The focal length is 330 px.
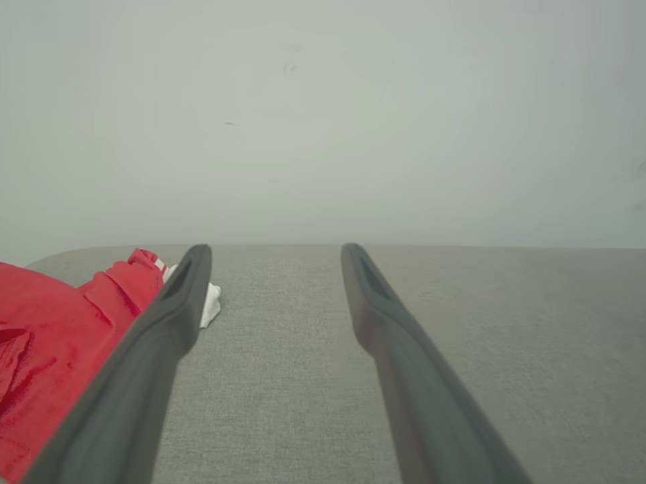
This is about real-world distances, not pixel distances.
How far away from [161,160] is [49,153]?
0.687ft

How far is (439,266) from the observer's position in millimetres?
456

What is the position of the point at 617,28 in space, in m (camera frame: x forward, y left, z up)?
(0.579, -0.509, 0.369)

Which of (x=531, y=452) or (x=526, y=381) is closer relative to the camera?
(x=531, y=452)

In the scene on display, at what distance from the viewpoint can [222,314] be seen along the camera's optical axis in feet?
1.090

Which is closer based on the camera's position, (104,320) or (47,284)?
(104,320)

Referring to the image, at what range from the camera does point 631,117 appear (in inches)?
25.75

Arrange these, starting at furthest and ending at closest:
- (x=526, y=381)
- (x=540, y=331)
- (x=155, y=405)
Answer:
(x=540, y=331), (x=526, y=381), (x=155, y=405)

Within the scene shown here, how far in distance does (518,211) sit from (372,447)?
2.104 feet

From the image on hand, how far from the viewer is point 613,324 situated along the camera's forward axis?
369mm

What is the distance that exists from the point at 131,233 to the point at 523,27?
80.8cm

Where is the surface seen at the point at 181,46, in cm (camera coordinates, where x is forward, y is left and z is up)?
(50.5, 23.2, 32.2)

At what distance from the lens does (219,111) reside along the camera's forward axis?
556 mm

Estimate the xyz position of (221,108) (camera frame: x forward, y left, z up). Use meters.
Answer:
(0.555, 0.179, 0.235)

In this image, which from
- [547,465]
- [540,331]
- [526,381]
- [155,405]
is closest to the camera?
[155,405]

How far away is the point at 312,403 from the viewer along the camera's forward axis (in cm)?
25.2

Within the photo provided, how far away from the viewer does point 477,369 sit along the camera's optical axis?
0.973 ft

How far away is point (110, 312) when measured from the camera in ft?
0.858

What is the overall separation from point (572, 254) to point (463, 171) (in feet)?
0.755

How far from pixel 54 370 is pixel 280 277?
237 millimetres

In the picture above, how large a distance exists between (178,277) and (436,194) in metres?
0.653

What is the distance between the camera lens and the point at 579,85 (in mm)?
616

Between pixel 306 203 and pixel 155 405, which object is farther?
pixel 306 203
